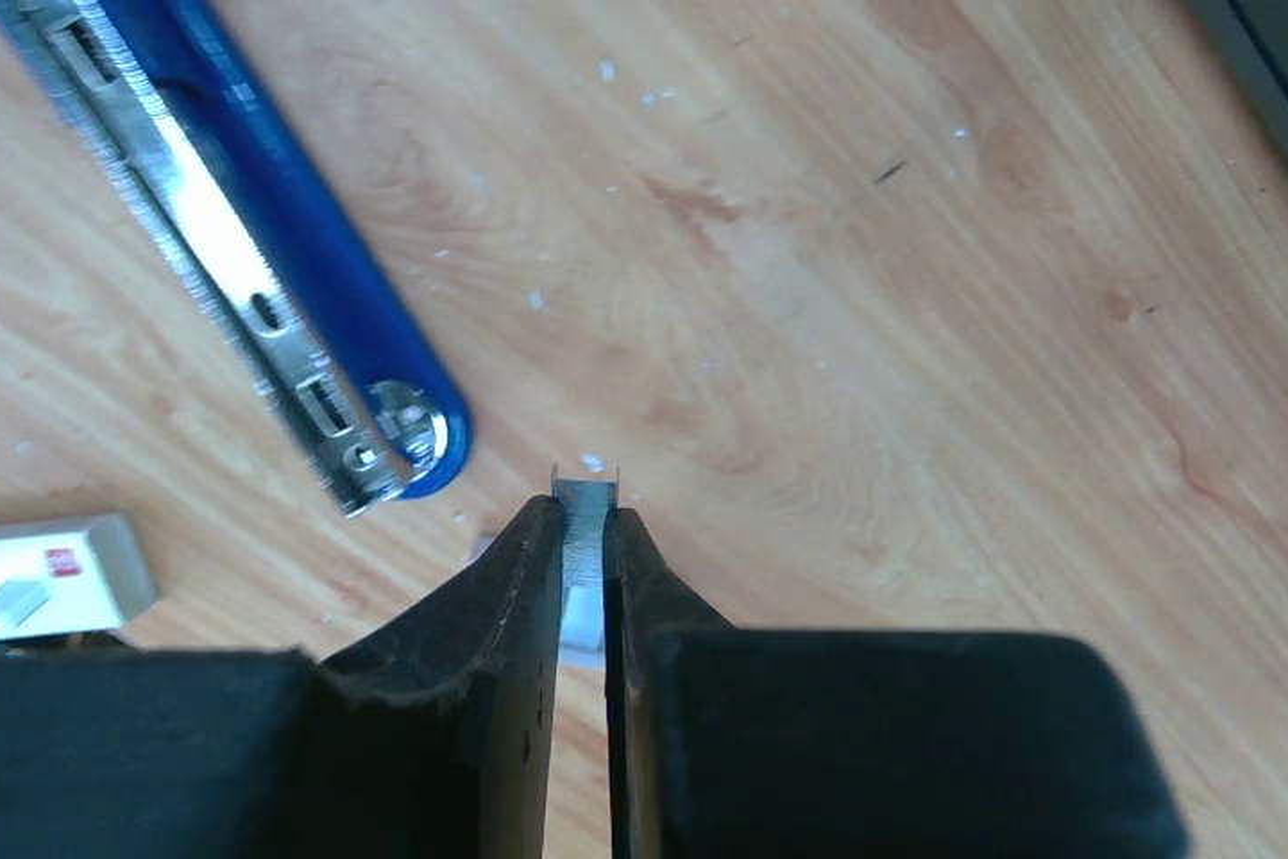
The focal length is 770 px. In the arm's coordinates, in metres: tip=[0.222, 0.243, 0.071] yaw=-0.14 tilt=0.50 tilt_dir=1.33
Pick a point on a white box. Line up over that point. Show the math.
White box: at (27, 580)
Where the gripper would land: (581, 416)
Error right in the image ≈ -0.144 m
Error up in the image ≈ -0.036 m
Image right, in the arm's axes = (cos(yaw), sin(yaw)) = (cos(-0.14), sin(-0.14)) = (0.990, -0.140)
Image up, in the arm's axes = (-sin(yaw), cos(yaw)) = (0.140, 0.990)
Move = error right × image right + error up × image up = -0.144 × (0.990, -0.140) + (-0.036) × (0.140, 0.990) = (-0.148, -0.015) m
New position = tip + move = (0.222, 0.243) + (-0.148, -0.015) = (0.074, 0.228) m
Distance to move = √((-0.148)² + (-0.015)²) = 0.149 m
Lined up already (within 0.02 m)? 0.149 ≥ 0.02, so no
